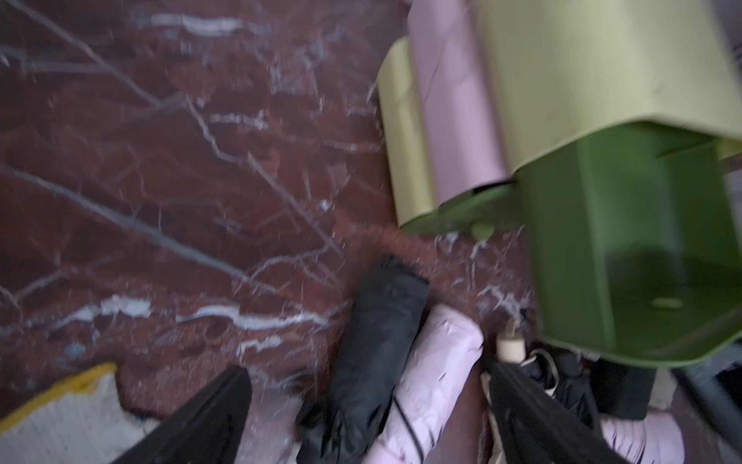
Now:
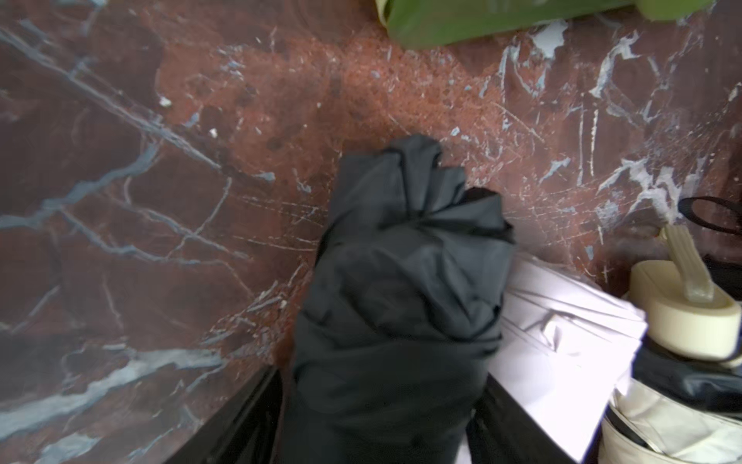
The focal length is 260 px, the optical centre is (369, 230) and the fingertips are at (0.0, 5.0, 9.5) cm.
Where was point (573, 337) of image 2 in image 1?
[453, 328]
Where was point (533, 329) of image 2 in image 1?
[441, 324]
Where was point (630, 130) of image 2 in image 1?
[489, 273]
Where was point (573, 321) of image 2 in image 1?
[453, 322]
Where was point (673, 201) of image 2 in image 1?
[516, 309]
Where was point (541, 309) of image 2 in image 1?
[444, 318]
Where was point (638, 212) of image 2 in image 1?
[498, 310]
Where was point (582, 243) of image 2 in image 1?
[472, 317]
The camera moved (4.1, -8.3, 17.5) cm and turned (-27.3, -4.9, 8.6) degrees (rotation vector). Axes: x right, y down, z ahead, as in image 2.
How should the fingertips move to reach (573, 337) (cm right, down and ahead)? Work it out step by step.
Match in image 1: (453, 328)
Lens distortion: small
Without the rotation = (453, 328) rotated by (27.3, 4.9, -8.6) degrees = (478, 186)
Disparity in y = 186 − 337 = -151 px
Pixels from centre = 186 − 230 = -44 px
Depth = (focal length × move down − pixels from centre × move ahead) ÷ disparity = (260 × (-8.3) − (-44) × 17.5) ÷ (-151) = (-2158 − (-770)) ÷ (-151) = -1388 ÷ (-151) = 9.2 cm
Right of the camera ≈ 7.2 cm
Down from the camera ≈ 3.5 cm
Offset = (right, down, depth) − fingertips = (7.2, 3.5, 9.2) − (0.0, 5.0, 9.5) = (7.2, -1.5, -0.3) cm
Would closing now pinch that exact spot? no
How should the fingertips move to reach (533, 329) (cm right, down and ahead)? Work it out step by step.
Match in image 1: (441, 324)
Lens distortion: small
Without the rotation = (441, 324) rotated by (27.3, 4.9, -8.6) degrees = (466, 184)
Disparity in y = 184 − 329 = -145 px
Pixels from centre = 184 − 230 = -46 px
Depth = (focal length × move down − pixels from centre × move ahead) ÷ disparity = (260 × (-8.3) − (-46) × 17.5) ÷ (-145) = (-2158 − (-805)) ÷ (-145) = -1353 ÷ (-145) = 9.3 cm
Right of the camera ≈ 5.8 cm
Down from the camera ≈ 3.3 cm
Offset = (right, down, depth) − fingertips = (5.8, 3.3, 9.3) − (0.0, 5.0, 9.5) = (5.8, -1.7, -0.2) cm
Would closing now pinch that exact spot? no
